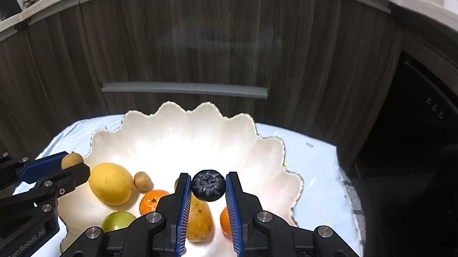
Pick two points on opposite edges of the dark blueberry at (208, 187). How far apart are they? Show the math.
Real size ≈ 1.9 cm
Edges: (208, 169), (208, 201)
Apparent size = 201 - 169 = 32 px
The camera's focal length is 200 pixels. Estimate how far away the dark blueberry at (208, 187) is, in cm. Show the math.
Distance from the camera = focal length · real size / apparent size = 200 · 1.9 / 32 = 11.9 cm
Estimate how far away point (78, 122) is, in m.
0.390
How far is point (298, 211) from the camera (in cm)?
22.8
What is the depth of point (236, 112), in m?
0.641
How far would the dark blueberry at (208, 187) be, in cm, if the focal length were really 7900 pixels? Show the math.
Distance from the camera = focal length · real size / apparent size = 7900 · 1.9 / 32 = 469.1 cm
